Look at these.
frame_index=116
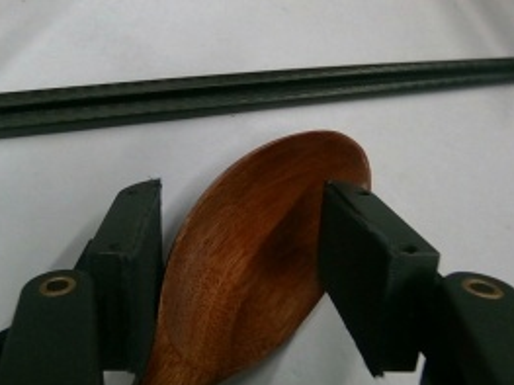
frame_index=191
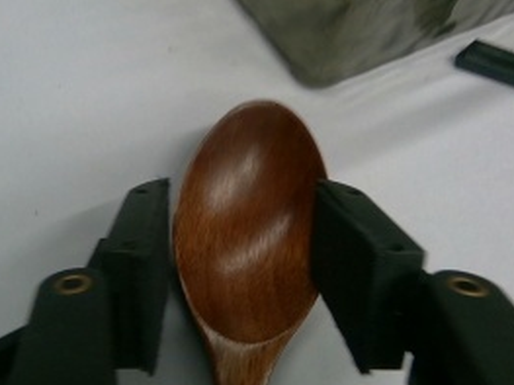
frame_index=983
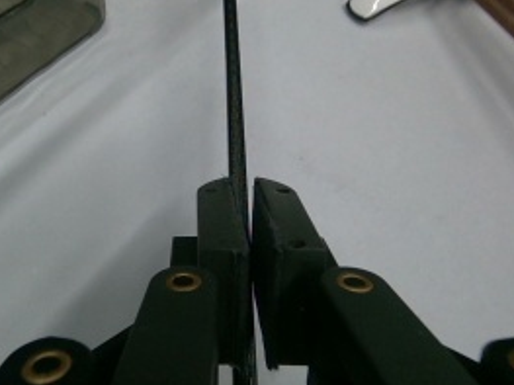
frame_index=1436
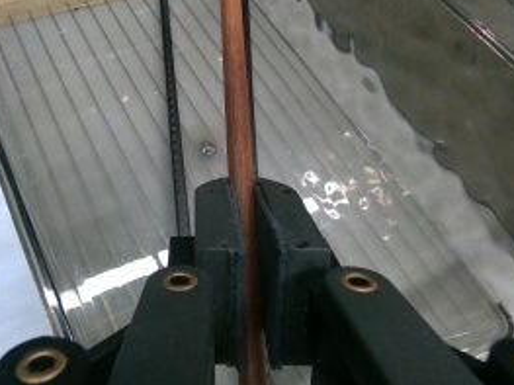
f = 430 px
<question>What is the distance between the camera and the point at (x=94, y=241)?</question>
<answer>0.163 meters from the camera.</answer>
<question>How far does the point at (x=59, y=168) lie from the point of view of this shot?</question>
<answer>Its depth is about 0.174 meters.</answer>
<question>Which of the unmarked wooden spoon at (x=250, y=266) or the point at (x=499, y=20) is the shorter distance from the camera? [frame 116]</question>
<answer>The unmarked wooden spoon at (x=250, y=266), by the look of it.</answer>
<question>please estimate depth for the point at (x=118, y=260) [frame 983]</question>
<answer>0.130 meters from the camera.</answer>
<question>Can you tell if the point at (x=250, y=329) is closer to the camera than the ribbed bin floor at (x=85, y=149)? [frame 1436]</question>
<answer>yes</answer>
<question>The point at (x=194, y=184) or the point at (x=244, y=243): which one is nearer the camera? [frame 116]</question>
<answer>It looks like the point at (x=244, y=243) is nearer.</answer>
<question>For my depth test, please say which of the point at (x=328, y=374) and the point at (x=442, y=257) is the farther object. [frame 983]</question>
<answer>That would be the point at (x=442, y=257).</answer>
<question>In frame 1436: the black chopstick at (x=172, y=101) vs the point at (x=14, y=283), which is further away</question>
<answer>The black chopstick at (x=172, y=101) is further away.</answer>
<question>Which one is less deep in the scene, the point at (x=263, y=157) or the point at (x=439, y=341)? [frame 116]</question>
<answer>Pretty sure it's the point at (x=439, y=341).</answer>
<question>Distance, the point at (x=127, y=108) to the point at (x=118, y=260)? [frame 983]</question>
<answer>~0.062 meters</answer>
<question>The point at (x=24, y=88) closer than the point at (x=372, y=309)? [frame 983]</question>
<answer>no</answer>
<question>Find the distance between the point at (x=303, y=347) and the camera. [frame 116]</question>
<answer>The point at (x=303, y=347) sits about 0.108 meters away.</answer>
